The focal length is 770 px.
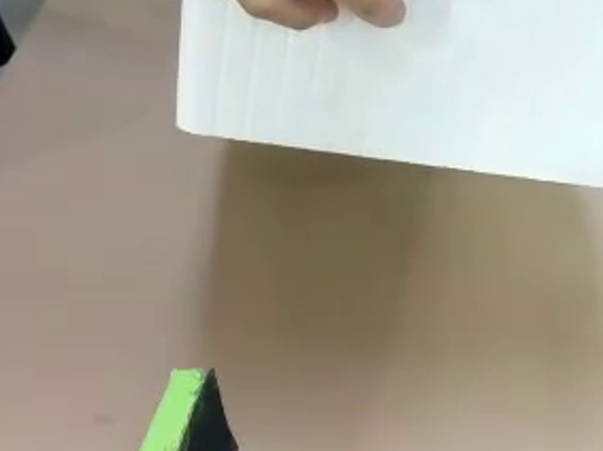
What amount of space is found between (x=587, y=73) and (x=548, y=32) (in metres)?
0.03

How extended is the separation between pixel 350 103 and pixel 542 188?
295 millimetres

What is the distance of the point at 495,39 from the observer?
334mm

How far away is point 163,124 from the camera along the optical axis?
642 mm

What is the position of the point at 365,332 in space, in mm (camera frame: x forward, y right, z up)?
(512, 42, -72)

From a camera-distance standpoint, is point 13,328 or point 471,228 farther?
point 471,228

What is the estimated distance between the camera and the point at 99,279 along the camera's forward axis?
0.54 metres

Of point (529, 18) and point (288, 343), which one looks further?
point (288, 343)

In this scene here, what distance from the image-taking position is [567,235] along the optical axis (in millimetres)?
566

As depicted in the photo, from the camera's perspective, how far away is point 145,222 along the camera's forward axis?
57.2 cm

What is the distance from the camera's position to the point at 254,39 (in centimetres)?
34.0

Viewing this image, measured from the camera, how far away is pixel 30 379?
0.48m

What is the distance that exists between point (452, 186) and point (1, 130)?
0.38 m

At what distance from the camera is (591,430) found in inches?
18.17

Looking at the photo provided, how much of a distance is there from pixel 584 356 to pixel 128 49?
484mm

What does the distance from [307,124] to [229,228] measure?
21.6cm

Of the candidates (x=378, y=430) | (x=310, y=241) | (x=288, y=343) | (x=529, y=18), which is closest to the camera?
(x=529, y=18)

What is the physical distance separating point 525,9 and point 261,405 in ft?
0.94

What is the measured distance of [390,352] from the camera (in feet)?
1.65

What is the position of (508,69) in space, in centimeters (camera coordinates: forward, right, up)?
(34.4, 9.5, 7.2)

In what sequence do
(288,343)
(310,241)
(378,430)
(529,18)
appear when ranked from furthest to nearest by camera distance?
(310,241)
(288,343)
(378,430)
(529,18)

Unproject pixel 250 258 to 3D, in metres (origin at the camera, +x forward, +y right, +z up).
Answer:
(0.551, -0.037, -0.024)

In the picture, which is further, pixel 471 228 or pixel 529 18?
pixel 471 228
